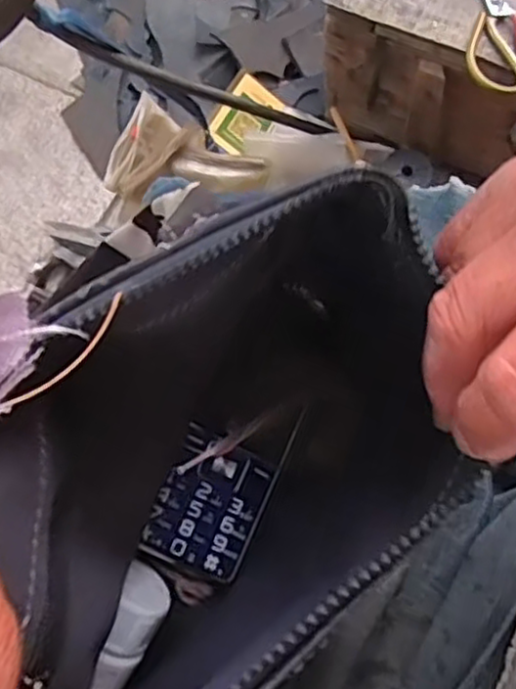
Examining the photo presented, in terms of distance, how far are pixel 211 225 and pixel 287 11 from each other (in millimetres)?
786

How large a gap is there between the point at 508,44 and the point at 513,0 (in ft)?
0.196

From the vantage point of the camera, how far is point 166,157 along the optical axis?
0.746 meters

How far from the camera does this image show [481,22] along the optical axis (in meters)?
0.626

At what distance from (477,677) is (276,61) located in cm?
74.4

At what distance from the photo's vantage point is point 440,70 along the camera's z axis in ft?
2.141

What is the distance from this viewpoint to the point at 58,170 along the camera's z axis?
0.865 meters

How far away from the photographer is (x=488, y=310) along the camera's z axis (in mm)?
180

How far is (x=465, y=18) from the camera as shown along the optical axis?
0.634m

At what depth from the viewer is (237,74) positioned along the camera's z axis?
32.34 inches

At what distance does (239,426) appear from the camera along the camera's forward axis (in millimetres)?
339

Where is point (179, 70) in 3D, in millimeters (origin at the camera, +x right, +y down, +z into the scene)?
(-104, -355, 849)

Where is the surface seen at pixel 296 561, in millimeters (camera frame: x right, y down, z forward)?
(18, 88, 330)

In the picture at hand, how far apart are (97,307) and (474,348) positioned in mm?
103

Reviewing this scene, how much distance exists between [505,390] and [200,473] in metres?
0.188

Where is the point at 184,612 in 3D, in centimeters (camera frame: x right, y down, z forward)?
(-3.0, 10.9, 34.0)

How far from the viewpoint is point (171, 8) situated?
0.845 meters
